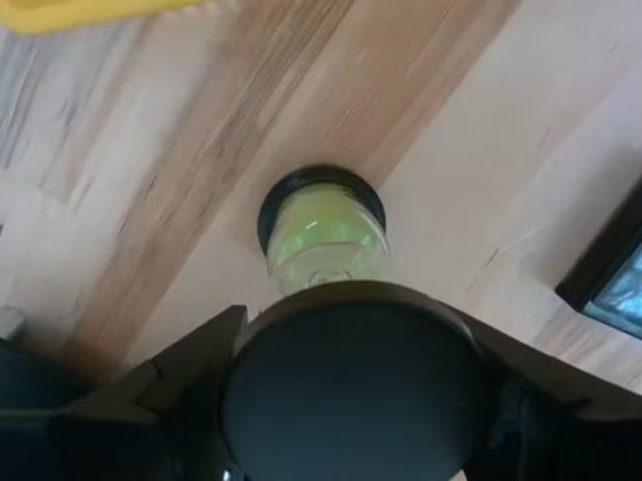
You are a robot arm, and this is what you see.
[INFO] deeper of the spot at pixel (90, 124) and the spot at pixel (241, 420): spot at pixel (90, 124)
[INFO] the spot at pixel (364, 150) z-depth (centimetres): 15.4
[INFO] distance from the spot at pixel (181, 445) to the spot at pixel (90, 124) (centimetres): 12.4
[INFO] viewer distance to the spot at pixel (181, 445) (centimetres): 6.2
